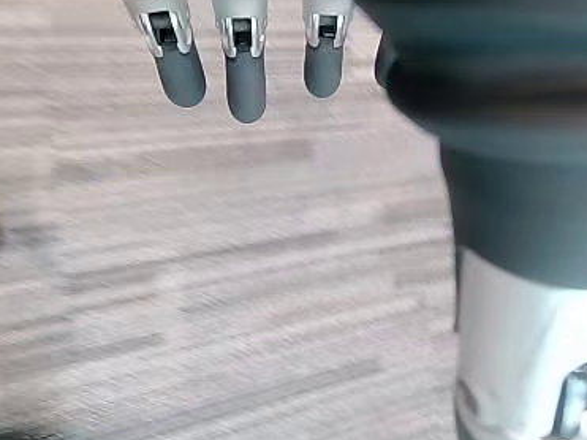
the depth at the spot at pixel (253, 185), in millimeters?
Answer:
566 mm
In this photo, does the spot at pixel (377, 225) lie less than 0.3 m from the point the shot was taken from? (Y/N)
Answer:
N
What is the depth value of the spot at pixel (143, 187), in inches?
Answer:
20.1 in
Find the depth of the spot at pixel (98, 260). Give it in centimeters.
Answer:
49.8 cm
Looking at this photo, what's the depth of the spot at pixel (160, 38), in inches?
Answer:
5.0 in
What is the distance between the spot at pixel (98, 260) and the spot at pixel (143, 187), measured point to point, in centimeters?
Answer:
9.0 cm
